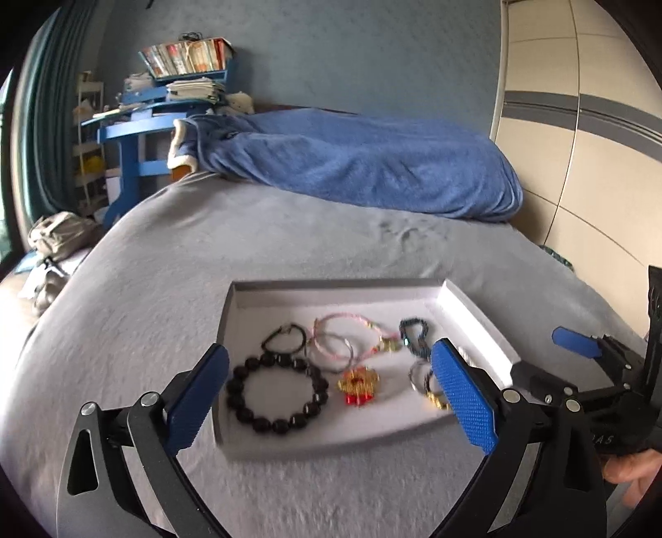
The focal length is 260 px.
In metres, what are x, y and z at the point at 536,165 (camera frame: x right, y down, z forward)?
(1.340, -0.705, 1.148)

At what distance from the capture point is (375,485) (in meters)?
0.137

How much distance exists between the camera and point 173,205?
0.481 metres

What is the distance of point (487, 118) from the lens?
4.754 ft

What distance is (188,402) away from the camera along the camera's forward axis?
0.070m

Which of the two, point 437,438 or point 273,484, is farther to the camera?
point 437,438

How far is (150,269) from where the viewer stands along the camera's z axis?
0.310 meters

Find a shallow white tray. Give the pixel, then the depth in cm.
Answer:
[476,319], 28.5 cm

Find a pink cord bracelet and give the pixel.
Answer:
(348, 331)

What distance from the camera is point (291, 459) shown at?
144 mm

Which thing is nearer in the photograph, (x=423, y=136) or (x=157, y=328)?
(x=157, y=328)

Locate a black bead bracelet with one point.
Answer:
[277,395]

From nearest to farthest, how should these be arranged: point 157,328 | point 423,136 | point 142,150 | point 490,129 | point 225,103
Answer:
point 157,328, point 423,136, point 225,103, point 142,150, point 490,129

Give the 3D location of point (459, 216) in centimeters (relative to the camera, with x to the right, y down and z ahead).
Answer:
(46.8, -21.0, 83.2)

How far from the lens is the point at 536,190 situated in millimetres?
1182

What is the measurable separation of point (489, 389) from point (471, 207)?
91.5 centimetres

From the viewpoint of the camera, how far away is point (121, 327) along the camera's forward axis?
0.210 m

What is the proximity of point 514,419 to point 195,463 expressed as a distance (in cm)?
19.6

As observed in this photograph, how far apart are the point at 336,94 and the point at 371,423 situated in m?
1.699

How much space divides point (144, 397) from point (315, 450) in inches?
4.59
